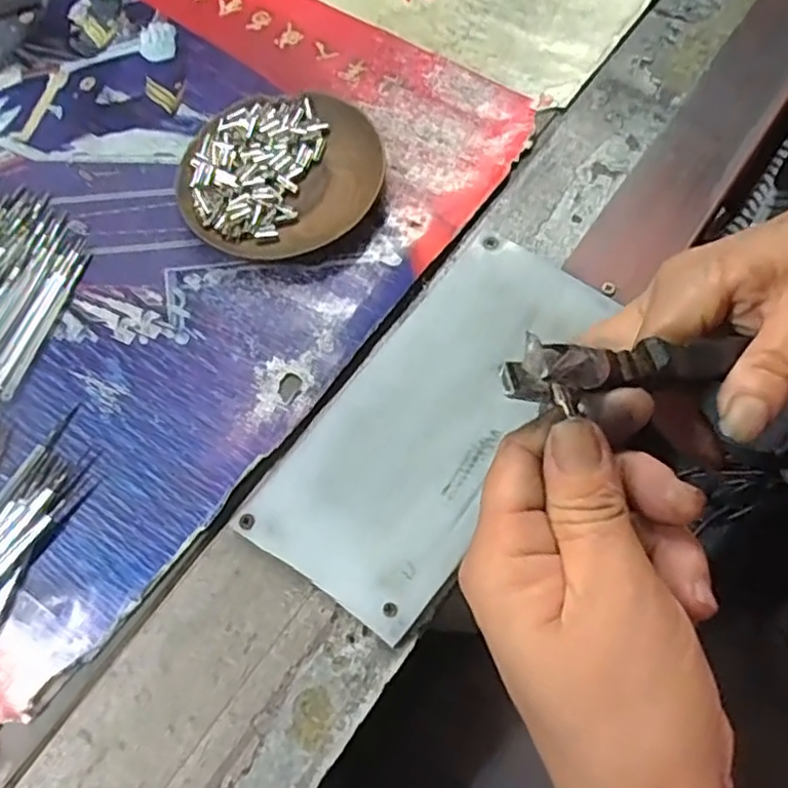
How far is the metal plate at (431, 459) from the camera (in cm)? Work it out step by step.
Edge pixels: (555, 264), (315, 586)
Physical span ≈ 19.5 cm
Span in the image = √((555 - 315)² + (586 - 264)²) = 402 px
Focal length ≈ 680 px
Depth = focal length × physical span / span in the image = 680 × 19.5 / 402 = 33.0 cm
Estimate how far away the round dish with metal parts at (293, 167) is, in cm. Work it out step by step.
Edge pixels: (176, 177), (384, 176)
Physical span ≈ 12.0 cm
Span in the image = √((384 - 176)² + (177 - 176)²) = 208 px
Depth = focal length × physical span / span in the image = 680 × 12.0 / 208 = 39.2 cm
